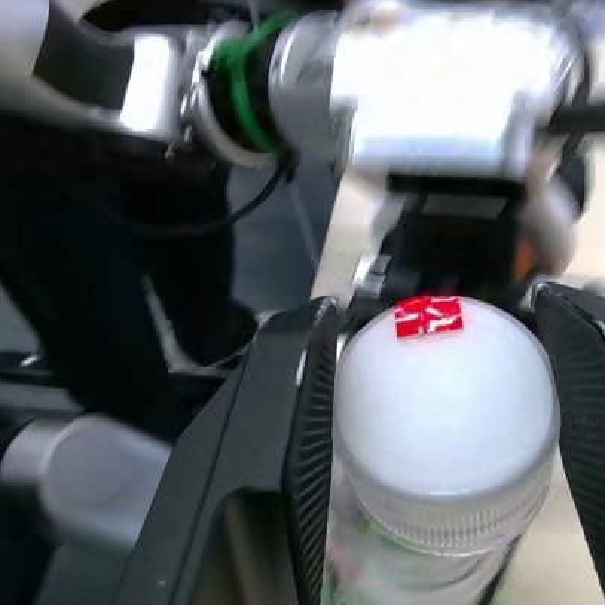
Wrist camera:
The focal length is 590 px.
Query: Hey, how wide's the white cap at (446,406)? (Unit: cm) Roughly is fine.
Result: It's about 3 cm across.
